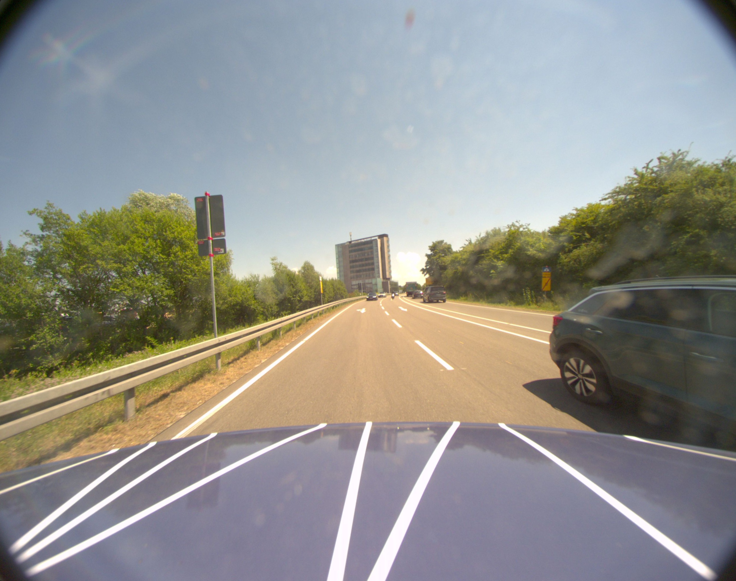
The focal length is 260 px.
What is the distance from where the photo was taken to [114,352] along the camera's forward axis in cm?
1427

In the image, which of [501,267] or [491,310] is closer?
[491,310]

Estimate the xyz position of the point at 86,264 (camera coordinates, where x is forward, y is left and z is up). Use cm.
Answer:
(1305, 1428, 144)

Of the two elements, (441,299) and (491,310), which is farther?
(441,299)

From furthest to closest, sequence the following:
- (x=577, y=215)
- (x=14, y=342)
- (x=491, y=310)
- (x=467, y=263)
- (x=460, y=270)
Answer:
1. (x=460, y=270)
2. (x=467, y=263)
3. (x=577, y=215)
4. (x=491, y=310)
5. (x=14, y=342)

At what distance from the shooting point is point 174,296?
54.7 feet

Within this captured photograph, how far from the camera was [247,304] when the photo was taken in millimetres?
26542

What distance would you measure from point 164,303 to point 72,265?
4706 millimetres

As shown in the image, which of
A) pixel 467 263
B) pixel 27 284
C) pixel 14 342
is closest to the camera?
pixel 14 342

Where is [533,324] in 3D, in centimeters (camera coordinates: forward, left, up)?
(415, -263, -50)

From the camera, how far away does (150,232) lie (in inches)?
614

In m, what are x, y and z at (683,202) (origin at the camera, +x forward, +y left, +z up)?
(11.20, -13.61, 3.96)

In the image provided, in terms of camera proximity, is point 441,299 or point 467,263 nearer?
point 441,299

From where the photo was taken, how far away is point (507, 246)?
2766cm

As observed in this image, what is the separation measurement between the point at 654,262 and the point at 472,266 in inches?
913

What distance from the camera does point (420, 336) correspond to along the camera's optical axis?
9288 millimetres

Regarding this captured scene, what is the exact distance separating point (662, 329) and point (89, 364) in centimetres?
1998

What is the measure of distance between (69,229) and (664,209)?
28775 millimetres

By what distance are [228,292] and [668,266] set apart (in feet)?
88.7

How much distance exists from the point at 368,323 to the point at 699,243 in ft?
48.0

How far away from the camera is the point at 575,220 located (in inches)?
743

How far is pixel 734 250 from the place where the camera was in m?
9.69

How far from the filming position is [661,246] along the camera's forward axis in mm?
12053
